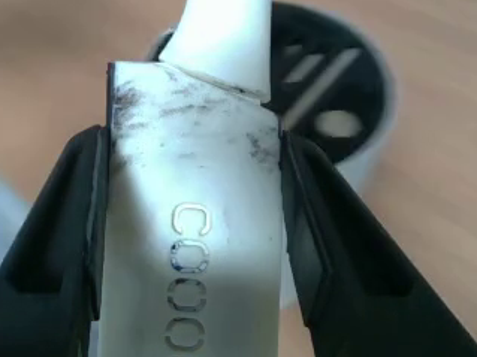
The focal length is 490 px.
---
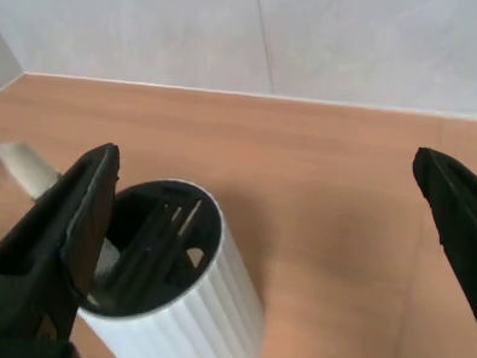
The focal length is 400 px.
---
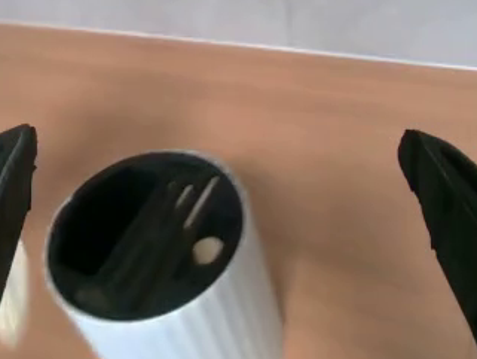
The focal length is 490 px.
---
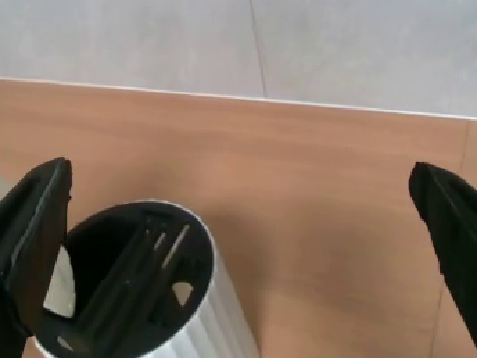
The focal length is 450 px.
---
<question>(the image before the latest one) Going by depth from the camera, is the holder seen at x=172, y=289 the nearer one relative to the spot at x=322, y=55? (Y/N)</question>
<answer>Y</answer>
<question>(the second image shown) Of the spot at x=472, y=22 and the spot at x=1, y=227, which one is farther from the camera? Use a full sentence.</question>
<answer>From the camera's viewpoint, the farther of the spot at x=1, y=227 and the spot at x=472, y=22 is the spot at x=1, y=227.</answer>
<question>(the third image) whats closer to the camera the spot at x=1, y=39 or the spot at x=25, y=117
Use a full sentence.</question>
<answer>Weighing the spot at x=1, y=39 against the spot at x=25, y=117 for camera distance, the nearer is the spot at x=25, y=117.</answer>
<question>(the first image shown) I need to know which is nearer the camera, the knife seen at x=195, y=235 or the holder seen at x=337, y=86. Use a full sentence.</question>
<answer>Comparing how far the knife seen at x=195, y=235 and the holder seen at x=337, y=86 are from the camera, the nearer is the knife.</answer>
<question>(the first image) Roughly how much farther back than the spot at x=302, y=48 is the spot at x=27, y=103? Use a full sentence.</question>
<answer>The distance from the camera to the spot at x=27, y=103 exceeds that to the spot at x=302, y=48 by 23.3 centimeters.</answer>
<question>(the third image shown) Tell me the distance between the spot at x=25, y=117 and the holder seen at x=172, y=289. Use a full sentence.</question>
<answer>From the spot at x=25, y=117 to the holder seen at x=172, y=289 it is 65.0 centimeters.</answer>
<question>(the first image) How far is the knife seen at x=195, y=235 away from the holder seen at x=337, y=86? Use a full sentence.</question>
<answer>From the knife seen at x=195, y=235 to the holder seen at x=337, y=86 it is 21.7 centimeters.</answer>
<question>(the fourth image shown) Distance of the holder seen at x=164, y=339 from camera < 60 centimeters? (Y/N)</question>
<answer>Y</answer>
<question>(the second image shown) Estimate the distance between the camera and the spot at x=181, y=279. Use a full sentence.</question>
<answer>The range from the camera to the spot at x=181, y=279 is 33.5 centimeters.</answer>
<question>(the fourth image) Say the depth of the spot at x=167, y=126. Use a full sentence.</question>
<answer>In camera coordinates, the spot at x=167, y=126 has a depth of 84.8 centimeters.</answer>
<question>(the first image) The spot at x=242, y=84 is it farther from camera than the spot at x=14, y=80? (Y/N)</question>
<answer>N</answer>
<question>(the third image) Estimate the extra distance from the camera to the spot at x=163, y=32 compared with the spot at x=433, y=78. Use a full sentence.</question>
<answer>Along the optical axis, the spot at x=163, y=32 lies beyond the spot at x=433, y=78 by 18.6 centimeters.</answer>
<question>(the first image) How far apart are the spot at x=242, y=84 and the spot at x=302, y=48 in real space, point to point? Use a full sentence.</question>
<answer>The segment joining the spot at x=242, y=84 and the spot at x=302, y=48 has a length of 21.2 centimeters.</answer>
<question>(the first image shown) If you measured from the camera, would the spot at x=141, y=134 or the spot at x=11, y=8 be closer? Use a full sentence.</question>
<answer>Between the spot at x=11, y=8 and the spot at x=141, y=134, the nearer to the camera turns out to be the spot at x=141, y=134.</answer>
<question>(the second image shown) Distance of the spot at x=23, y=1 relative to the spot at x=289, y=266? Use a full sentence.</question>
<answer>The spot at x=289, y=266 and the spot at x=23, y=1 are 92.1 centimeters apart.</answer>
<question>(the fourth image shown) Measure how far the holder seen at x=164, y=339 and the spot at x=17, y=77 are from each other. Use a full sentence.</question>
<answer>The direct distance between the holder seen at x=164, y=339 and the spot at x=17, y=77 works out to 99.7 centimeters.</answer>
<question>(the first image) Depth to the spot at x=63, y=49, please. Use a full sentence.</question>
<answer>The distance between the lens and the spot at x=63, y=49 is 62.4 centimeters.</answer>
